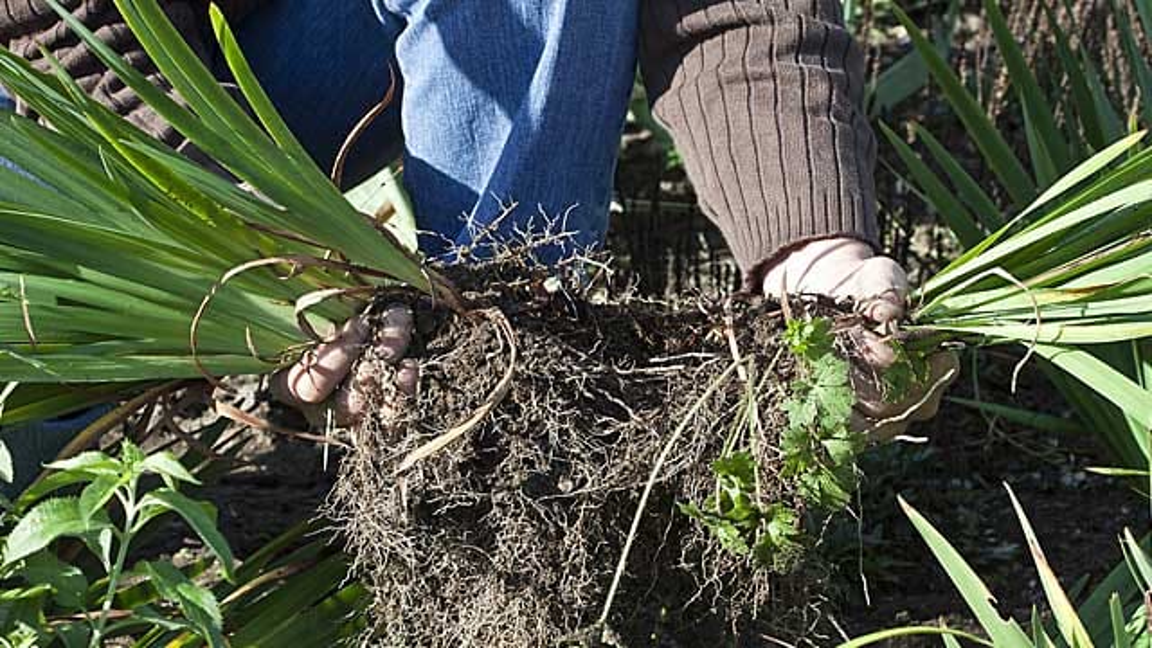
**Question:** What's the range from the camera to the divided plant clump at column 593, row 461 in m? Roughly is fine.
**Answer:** roughly 1.6 m

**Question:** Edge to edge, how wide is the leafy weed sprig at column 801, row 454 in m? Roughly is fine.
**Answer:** roughly 0.1 m

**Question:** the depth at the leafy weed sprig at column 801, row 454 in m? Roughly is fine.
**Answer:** roughly 1.6 m

